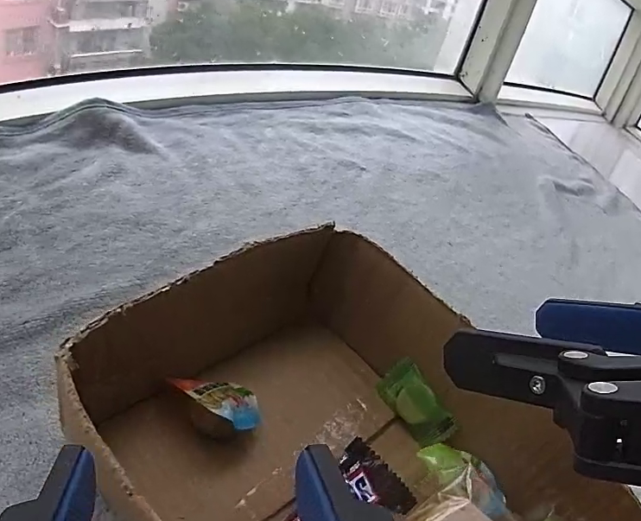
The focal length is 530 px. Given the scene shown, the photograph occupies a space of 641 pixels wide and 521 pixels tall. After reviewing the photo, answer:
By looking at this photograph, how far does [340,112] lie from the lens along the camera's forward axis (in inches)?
22.50

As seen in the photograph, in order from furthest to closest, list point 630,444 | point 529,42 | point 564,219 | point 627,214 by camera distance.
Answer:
point 529,42
point 627,214
point 564,219
point 630,444

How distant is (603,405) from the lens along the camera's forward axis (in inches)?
3.70

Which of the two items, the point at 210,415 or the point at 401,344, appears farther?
the point at 401,344

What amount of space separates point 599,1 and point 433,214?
0.882m

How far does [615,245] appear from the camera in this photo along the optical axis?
22.82 inches

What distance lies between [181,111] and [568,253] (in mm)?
403

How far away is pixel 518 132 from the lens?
76.1cm

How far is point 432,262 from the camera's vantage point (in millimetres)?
404

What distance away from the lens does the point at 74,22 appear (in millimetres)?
391

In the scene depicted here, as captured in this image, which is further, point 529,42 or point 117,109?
point 529,42

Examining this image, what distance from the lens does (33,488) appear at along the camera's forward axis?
7.12 inches

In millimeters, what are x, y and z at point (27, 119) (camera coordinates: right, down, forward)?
(-230, -122, 374)

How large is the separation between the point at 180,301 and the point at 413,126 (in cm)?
46.7

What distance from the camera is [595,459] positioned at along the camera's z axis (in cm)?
9.5

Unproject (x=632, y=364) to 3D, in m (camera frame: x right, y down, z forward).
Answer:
(0.076, 0.021, 0.110)

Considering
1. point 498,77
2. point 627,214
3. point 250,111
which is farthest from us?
point 498,77

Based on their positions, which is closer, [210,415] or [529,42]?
[210,415]

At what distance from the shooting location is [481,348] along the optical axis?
151 mm

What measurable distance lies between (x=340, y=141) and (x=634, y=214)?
0.501 m

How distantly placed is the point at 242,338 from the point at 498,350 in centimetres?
15.0

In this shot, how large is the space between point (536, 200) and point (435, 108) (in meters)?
0.200

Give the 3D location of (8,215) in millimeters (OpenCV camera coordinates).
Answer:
(-197, -33, 297)
